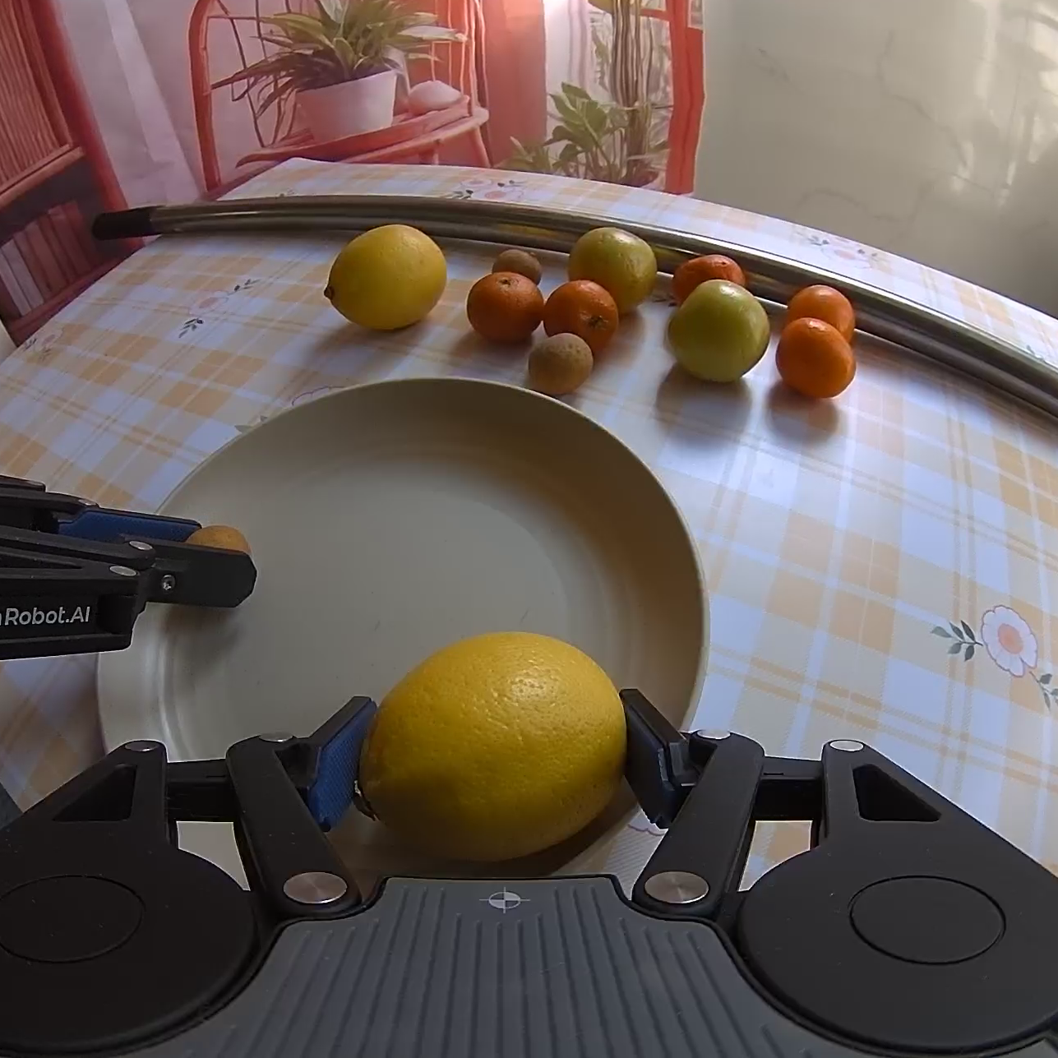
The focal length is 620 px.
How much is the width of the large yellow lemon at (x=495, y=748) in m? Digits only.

0.051

